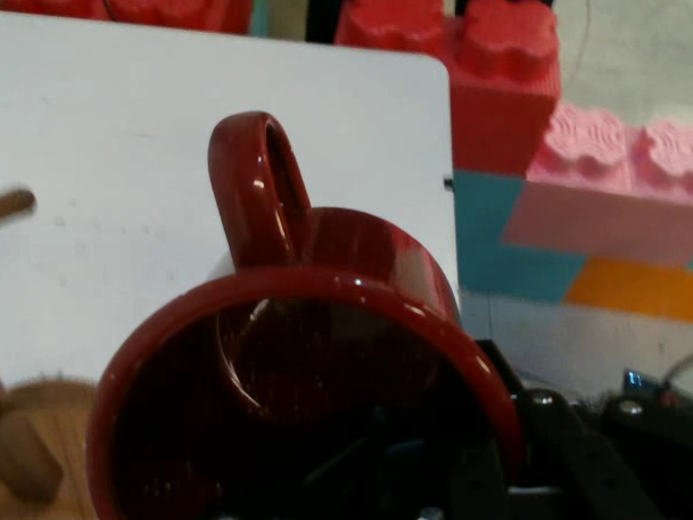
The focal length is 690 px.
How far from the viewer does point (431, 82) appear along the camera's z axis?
2.368ft

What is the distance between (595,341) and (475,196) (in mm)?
396

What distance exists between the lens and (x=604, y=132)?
1.01 m

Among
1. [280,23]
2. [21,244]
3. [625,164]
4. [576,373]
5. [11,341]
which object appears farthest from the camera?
[280,23]

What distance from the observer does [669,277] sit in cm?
113.4

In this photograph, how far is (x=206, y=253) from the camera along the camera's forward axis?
57.1 cm

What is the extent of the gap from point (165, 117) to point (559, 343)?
0.83 m

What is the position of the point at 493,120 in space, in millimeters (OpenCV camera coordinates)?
(192, -184, 903)

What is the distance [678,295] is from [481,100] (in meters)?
0.55

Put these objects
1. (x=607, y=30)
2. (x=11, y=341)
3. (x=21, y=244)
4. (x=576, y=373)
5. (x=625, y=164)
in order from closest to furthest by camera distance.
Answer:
(x=11, y=341), (x=21, y=244), (x=625, y=164), (x=576, y=373), (x=607, y=30)

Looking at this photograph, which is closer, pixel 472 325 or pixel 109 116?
pixel 109 116

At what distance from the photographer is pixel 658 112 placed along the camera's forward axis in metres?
1.59

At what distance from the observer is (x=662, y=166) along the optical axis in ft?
3.15

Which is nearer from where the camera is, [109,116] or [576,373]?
[109,116]

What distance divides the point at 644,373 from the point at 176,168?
899 mm

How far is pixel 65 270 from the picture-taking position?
551 millimetres

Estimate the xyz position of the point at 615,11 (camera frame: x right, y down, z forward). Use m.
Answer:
(0.701, -0.649, 1.814)

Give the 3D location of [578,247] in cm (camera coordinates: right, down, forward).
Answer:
(36.8, -2.0, 109.5)

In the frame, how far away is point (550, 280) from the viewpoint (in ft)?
3.88

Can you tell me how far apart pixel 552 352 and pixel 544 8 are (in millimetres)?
583

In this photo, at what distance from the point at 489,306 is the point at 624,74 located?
0.79 m

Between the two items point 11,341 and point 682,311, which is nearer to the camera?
point 11,341

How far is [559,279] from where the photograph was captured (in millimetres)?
1176
